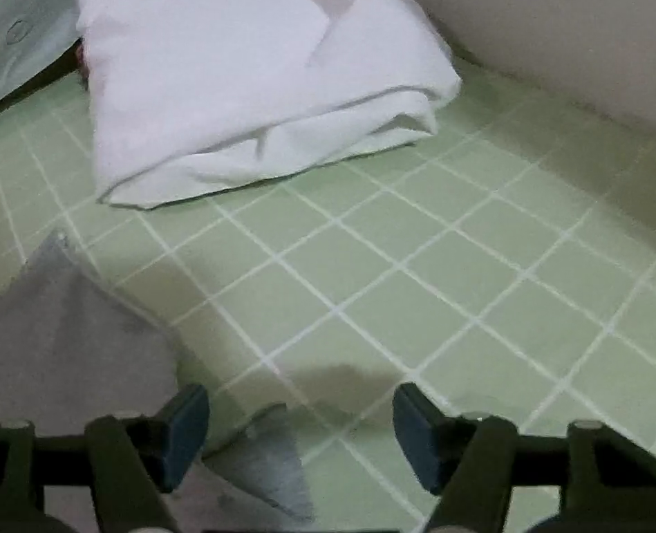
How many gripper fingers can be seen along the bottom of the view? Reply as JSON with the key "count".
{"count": 2}
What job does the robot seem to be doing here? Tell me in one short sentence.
It seems to be handling or folding cloths.
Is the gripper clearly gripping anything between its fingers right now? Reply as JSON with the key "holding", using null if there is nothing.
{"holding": null}
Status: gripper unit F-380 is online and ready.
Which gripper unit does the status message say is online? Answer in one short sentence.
The gripper unit online is F-380.
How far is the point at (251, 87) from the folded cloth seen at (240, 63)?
Estimated: 2.1 cm.
